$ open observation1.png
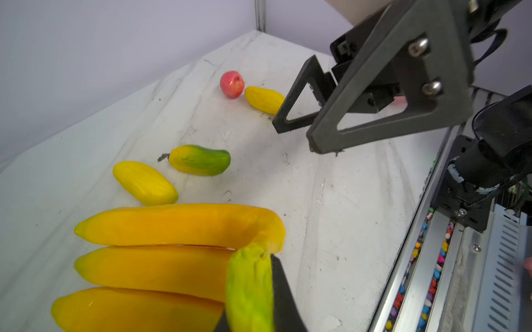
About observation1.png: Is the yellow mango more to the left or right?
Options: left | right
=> left
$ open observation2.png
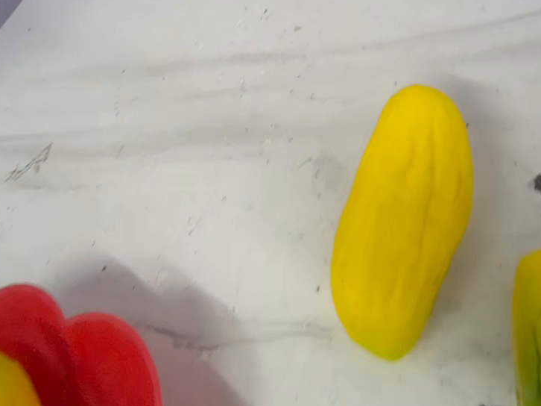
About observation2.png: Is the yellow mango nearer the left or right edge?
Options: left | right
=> right
